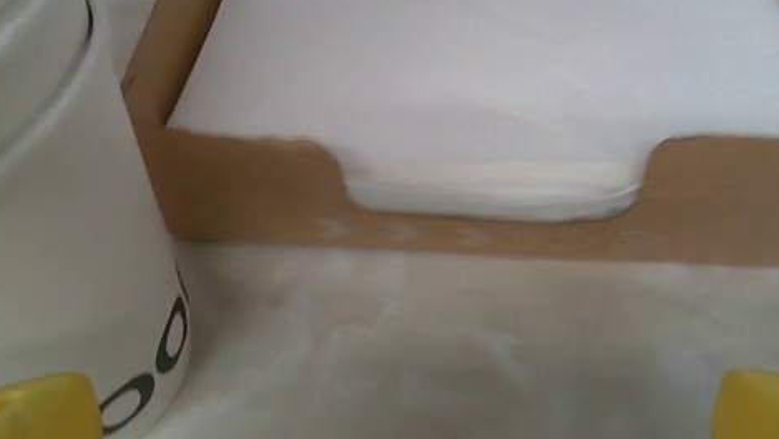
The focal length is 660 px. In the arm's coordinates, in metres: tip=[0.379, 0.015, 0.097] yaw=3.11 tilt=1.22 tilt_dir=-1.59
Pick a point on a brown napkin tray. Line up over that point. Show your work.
Brown napkin tray: pixel (753, 200)
Going straight down, the gripper lands: below the image
Offset right in the image ~ 0.095 m
Offset up in the image ~ 0.077 m
Image right, in the arm's axes = (cos(yaw), sin(yaw)) = (cos(3.11), sin(3.11)) = (-1.000, 0.032)
Image up, in the arm's axes = (-sin(yaw), cos(yaw)) = (-0.032, -1.000)
Move = offset right * image right + offset up * image up = 0.095 * (-1.000, 0.032) + 0.077 * (-0.032, -1.000) = (-0.097, -0.074) m
Goal = tip + move = (0.379, 0.015) + (-0.097, -0.074) = (0.282, -0.059) m
Length of the move = sqrt((-0.097)**2 + (-0.074)**2) = 0.122 m
Already lined up (within 0.02 m)? 0.122 >= 0.02, so no
